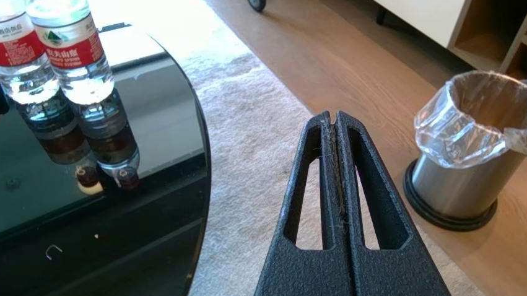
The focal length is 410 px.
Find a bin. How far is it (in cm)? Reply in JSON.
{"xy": [472, 130], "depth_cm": 73.1}
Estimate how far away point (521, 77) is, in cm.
112.3
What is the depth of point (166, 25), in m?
1.474
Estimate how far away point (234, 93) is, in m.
1.231
